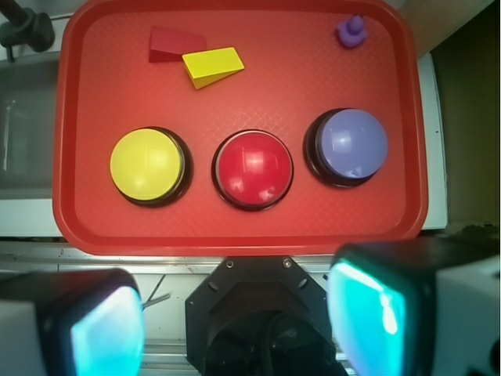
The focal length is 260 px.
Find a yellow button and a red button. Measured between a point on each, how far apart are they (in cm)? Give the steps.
Yellow button: pixel (148, 165), depth: about 25.3 cm
Red button: pixel (254, 170), depth: about 25.7 cm
Difference across the image: about 10.4 cm
Depth difference = 25.7 - 25.3 = 0.4 cm
Straight-line distance = sqrt(difference across the image^2 + depth difference^2) = sqrt(10.4^2 + 0.4^2) = 10.4 cm
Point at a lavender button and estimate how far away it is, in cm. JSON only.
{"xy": [347, 145], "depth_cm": 25.9}
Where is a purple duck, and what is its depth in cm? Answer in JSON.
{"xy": [352, 30], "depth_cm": 28.2}
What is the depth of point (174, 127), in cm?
28.8
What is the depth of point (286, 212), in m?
0.288
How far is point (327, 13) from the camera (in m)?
0.302
